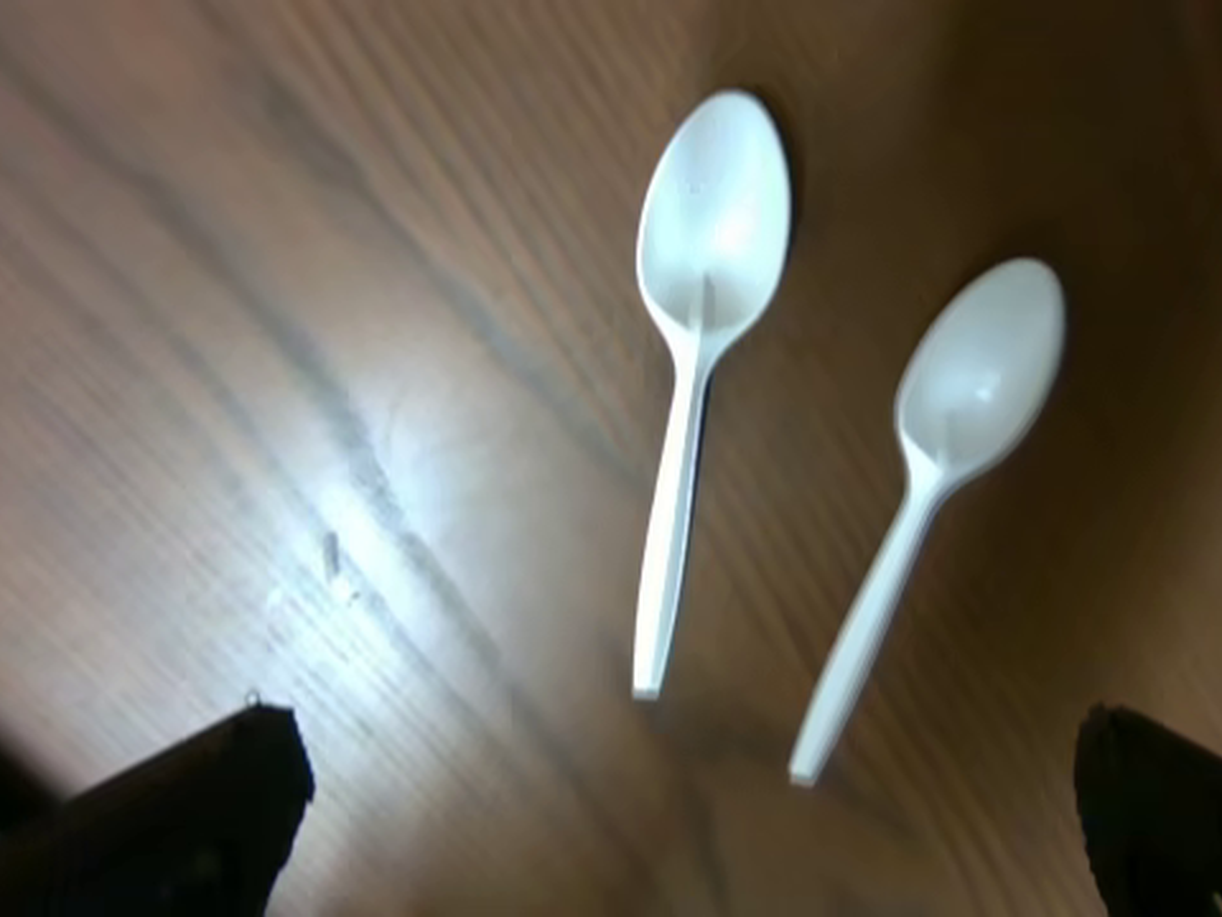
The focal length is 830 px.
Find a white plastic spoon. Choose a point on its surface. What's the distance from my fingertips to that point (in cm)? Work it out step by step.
Where the fingertips would meet: at (672, 753), depth ≈ 9.5 cm
White plastic spoon: at (711, 250), depth ≈ 20.9 cm
Forward = object depth - fingertip depth = 20.9 - 9.5 = 11.4 cm
Right of the fingertips ≈ 0.9 cm
Down from the fingertips ≈ -8.7 cm
Total distance = sqrt(forward^2 + right^2 + down^2) = sqrt(11.4^2 + 0.9^2 + (-8.7)^2) = 14.4 cm
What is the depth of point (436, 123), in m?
0.21
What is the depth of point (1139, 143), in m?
0.22
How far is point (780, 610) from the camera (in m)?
0.25
